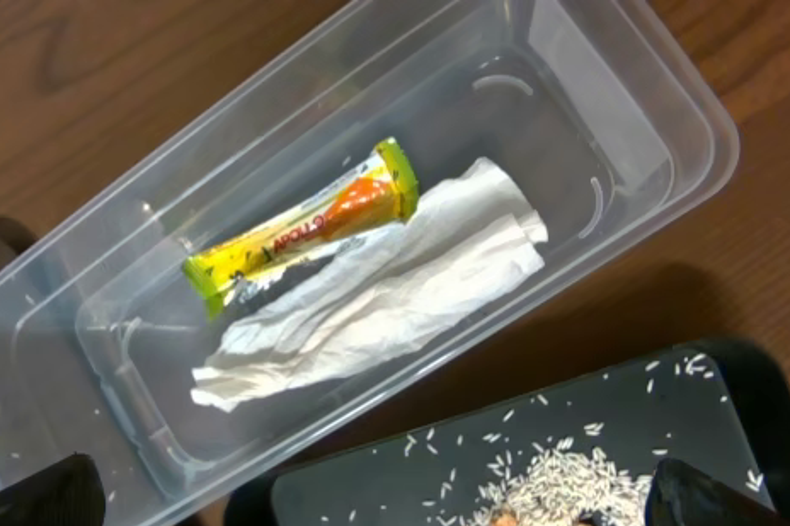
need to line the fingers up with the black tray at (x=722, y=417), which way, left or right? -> right
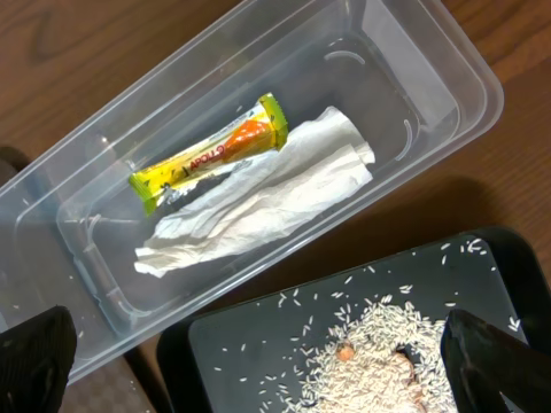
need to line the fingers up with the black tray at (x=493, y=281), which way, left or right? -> right
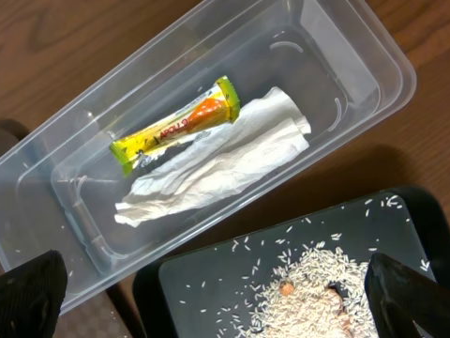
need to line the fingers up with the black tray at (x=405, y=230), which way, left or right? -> right
